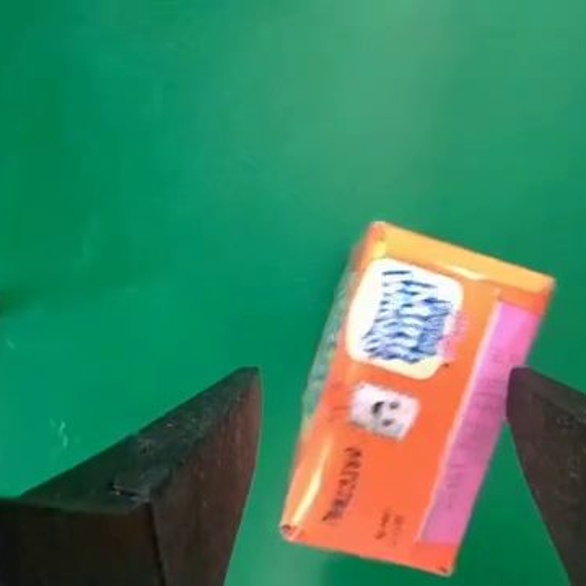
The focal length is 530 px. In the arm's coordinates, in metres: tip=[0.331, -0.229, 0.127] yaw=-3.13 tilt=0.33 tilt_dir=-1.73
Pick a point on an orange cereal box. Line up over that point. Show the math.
Orange cereal box: at (415, 399)
Where the gripper would land: (387, 390)
Offset right in the picture: about 0.006 m
Offset up in the picture: about -0.002 m
Picture right, in the arm's axes = (cos(yaw), sin(yaw)) = (cos(-3.13), sin(-3.13)) = (-1.000, -0.012)
Picture up, in the arm's axes = (-sin(yaw), cos(yaw)) = (0.012, -1.000)
Move = offset right * picture right + offset up * picture up = 0.006 * (-1.000, -0.012) + (-0.002) * (0.012, -1.000) = (-0.006, 0.002) m
New position = tip + move = (0.331, -0.229) + (-0.006, 0.002) = (0.325, -0.227) m
Length of the move = sqrt((-0.006)^2 + 0.002^2) = 0.006 m
Lined up to begin with (within 0.02 m)? 0.006 < 0.02, so yes
